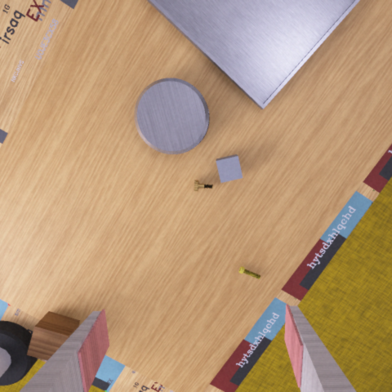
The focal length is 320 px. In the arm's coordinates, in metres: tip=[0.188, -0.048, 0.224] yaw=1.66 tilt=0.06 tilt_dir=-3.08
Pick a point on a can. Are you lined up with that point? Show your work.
Can: at (171, 116)
Going straight down, the gripper lands at: (211, 188)
Offset right in the picture ≈ -0.041 m
Offset up in the picture ≈ 0.091 m
Picture right, in the arm's axes = (cos(yaw), sin(yaw)) = (cos(1.66), sin(1.66)) = (-0.089, 0.996)
Picture up, in the arm's axes = (-sin(yaw), cos(yaw)) = (-0.996, -0.089)
Move = offset right · picture right + offset up · picture up = -0.041 · (-0.089, 0.996) + 0.091 · (-0.996, -0.089) = (-0.087, -0.049) m
New position = tip + move = (0.188, -0.048) + (-0.087, -0.049) = (0.101, -0.097) m
Distance to move = √((-0.087)² + (-0.049)²) = 0.100 m
Lined up (within 0.02 m)? 0.100 ≥ 0.02, so no
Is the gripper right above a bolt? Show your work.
Bolt: at (201, 185)
Going straight down, the gripper lands at: (211, 188)
Offset right in the picture ≈ -0.013 m
Offset up in the picture ≈ 0.006 m
Picture right, in the arm's axes = (cos(yaw), sin(yaw)) = (cos(1.66), sin(1.66)) = (-0.089, 0.996)
Picture up, in the arm's axes = (-sin(yaw), cos(yaw)) = (-0.996, -0.089)
Move = offset right · picture right + offset up · picture up = -0.013 · (-0.089, 0.996) + 0.006 · (-0.996, -0.089) = (-0.005, -0.013) m
New position = tip + move = (0.188, -0.048) + (-0.005, -0.013) = (0.183, -0.061) m
Distance to move = √((-0.005)² + (-0.013)²) = 0.014 m
Lined up (within 0.02 m)? 0.014 < 0.02, so yes
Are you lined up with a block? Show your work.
Block: at (228, 168)
Going straight down, the gripper lands at: (211, 188)
Offset right in the picture ≈ 0.023 m
Offset up in the picture ≈ 0.029 m
Picture right, in the arm's axes = (cos(yaw), sin(yaw)) = (cos(1.66), sin(1.66)) = (-0.089, 0.996)
Picture up, in the arm's axes = (-sin(yaw), cos(yaw)) = (-0.996, -0.089)
Move = offset right · picture right + offset up · picture up = 0.023 · (-0.089, 0.996) + 0.029 · (-0.996, -0.089) = (-0.031, 0.020) m
New position = tip + move = (0.188, -0.048) + (-0.031, 0.020) = (0.157, -0.028) m
Distance to move = √((-0.031)² + 0.020²) = 0.037 m
Lined up (within 0.02 m)? 0.037 ≥ 0.02, so no
